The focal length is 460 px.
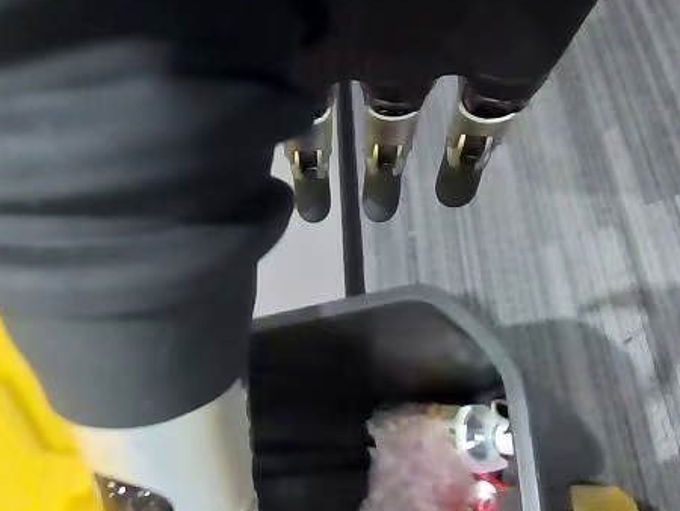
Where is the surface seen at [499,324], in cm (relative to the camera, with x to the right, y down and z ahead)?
(22.2, 9.7, 63.8)

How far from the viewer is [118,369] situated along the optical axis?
46 mm

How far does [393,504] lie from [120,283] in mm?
499

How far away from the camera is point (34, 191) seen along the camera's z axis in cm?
4.2

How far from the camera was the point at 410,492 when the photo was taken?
1.514 ft

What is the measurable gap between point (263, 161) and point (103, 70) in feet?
0.063

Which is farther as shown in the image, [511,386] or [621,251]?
[621,251]

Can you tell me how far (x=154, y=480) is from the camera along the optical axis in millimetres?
51

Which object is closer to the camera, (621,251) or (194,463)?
(194,463)

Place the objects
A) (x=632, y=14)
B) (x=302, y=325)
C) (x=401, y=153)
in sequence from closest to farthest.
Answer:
1. (x=401, y=153)
2. (x=302, y=325)
3. (x=632, y=14)

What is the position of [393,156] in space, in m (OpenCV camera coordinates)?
(0.019, -0.035, 0.167)

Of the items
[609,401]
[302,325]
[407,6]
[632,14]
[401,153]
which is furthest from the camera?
[632,14]

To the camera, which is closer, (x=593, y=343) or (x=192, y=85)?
(x=192, y=85)

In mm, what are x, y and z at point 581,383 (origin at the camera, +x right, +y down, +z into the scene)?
(291, 155, 550)

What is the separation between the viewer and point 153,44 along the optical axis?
4.1 cm

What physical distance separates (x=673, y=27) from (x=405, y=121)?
0.695 m

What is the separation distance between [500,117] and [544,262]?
555mm

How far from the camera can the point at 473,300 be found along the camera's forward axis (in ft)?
2.207

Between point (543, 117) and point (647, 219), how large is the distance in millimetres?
223

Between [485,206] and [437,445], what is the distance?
1.272 ft

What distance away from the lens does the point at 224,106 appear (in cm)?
4.7

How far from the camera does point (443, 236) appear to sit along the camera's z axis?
743 millimetres

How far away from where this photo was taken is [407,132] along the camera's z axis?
5.99 inches
